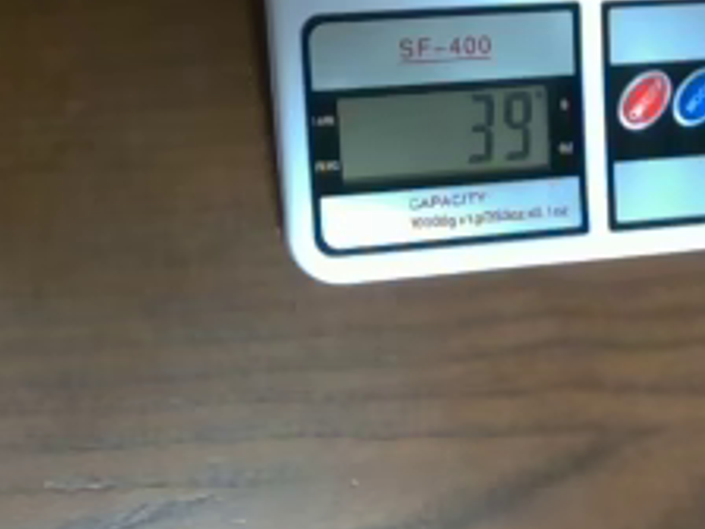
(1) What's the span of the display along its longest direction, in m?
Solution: 0.05 meters
